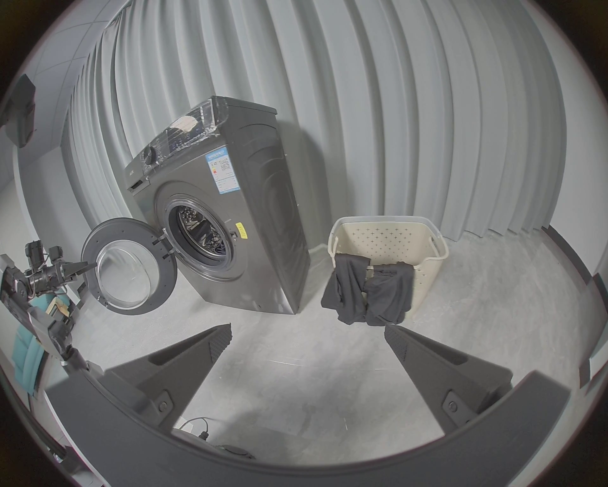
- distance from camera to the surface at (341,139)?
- 28.9 inches.
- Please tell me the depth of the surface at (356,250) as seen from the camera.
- 29.5 inches.
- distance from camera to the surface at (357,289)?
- 19.5 inches.
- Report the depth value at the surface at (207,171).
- 14.6 inches.
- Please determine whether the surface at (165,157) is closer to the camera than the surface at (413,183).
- Yep.
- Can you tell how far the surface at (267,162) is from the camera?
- 20.4 inches.
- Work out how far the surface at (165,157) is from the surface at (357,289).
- 27.8 inches.
